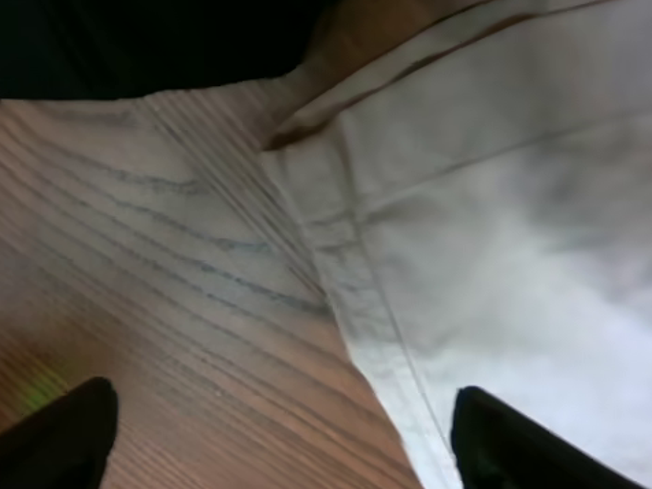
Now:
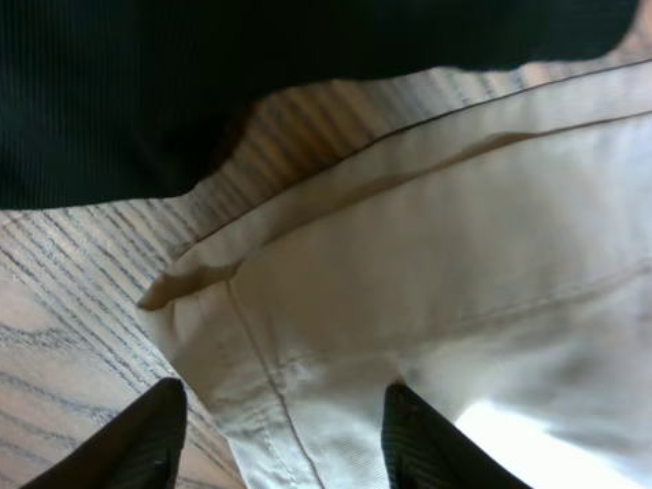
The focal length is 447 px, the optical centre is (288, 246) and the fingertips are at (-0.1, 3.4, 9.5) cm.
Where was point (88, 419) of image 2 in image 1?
[214, 248]
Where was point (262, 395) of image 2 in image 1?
[341, 220]
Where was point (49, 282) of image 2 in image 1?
[193, 146]
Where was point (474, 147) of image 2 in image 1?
[494, 26]
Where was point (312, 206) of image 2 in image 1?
[376, 80]
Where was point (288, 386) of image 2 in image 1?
[360, 215]
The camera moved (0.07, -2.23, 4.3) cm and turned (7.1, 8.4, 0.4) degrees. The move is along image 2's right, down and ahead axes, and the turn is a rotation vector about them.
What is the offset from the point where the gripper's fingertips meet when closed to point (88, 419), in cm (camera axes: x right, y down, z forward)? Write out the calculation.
Match in image 1: (214, 248)
Lens distortion: small
Without the rotation = (214, 248) rotated by (-7.1, -8.4, -0.4) degrees = (144, 306)
Parallax in y = 306 - 419 = -113 px
Pixels from centre = 306 - 246 = 60 px
Depth = (focal length * move down - pixels from centre * move ahead) / parallax = (447 * (-2.23) - 60 * 4.3) / (-113) = (-996.81 - 258) / (-113) = -1254.81 / (-113) = 11.1 cm
Right of the camera = (x - centre x) * depth / focal length = (88 - 288) * 11.1 / 447 = -5.0 cm
Down from the camera = (y - centre y) * depth / focal length = (419 - 246) * 11.1 / 447 = 4.3 cm
From the fingertips = (right, down, depth) - fingertips = (-5.0, 4.3, 11.1) - (-0.1, 3.4, 9.5) = (-4.9, 0.9, 1.6) cm
Between the fingers? maybe
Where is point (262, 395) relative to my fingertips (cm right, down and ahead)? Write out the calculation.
Match in image 1: (341, 220)
Lens distortion: small
Without the rotation = (341, 220) rotated by (-7.1, -8.4, -0.4) degrees = (275, 275)
Parallax in y = 275 - 395 = -120 px
Pixels from centre = 275 - 246 = 29 px
Depth = (focal length * move down - pixels from centre * move ahead) / parallax = (447 * (-2.23) - 29 * 4.3) / (-120) = (-996.81 - 124.7) / (-120) = -1121.51 / (-120) = 9.3 cm
Right of the camera = (x - centre x) * depth / focal length = (262 - 288) * 9.3 / 447 = -0.5 cm
Down from the camera = (y - centre y) * depth / focal length = (395 - 246) * 9.3 / 447 = 3.1 cm
From the fingertips = (right, down, depth) - fingertips = (-0.5, 3.1, 9.3) - (-0.1, 3.4, 9.5) = (-0.4, -0.3, -0.2) cm
Between the fingers? yes
